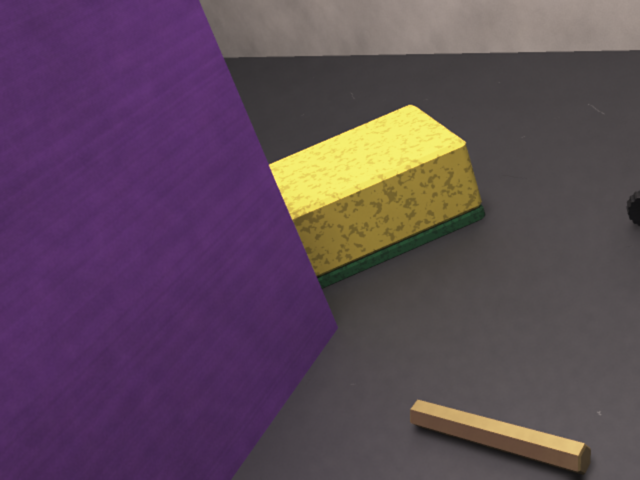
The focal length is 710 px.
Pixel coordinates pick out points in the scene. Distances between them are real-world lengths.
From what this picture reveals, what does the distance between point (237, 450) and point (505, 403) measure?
9.0 centimetres

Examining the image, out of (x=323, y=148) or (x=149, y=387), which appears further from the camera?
(x=323, y=148)

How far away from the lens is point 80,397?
7.51 inches

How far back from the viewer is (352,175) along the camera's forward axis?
316 millimetres

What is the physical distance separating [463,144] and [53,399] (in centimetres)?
19.7

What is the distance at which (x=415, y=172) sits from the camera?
0.31 meters

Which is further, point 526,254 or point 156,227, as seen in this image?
point 526,254

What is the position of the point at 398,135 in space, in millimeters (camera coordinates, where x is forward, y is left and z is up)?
(337, -37, 49)

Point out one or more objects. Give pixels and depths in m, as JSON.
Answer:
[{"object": "sponge", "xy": [378, 192], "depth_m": 0.307}]

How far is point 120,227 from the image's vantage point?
0.20 meters

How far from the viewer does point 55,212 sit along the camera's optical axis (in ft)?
0.61

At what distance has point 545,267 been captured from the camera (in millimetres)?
277

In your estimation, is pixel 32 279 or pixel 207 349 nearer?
pixel 32 279

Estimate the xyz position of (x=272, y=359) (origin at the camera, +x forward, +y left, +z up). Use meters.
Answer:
(0.257, 0.017, -0.043)

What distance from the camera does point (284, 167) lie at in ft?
1.16

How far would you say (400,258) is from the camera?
0.32 metres

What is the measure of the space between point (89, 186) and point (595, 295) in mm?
174
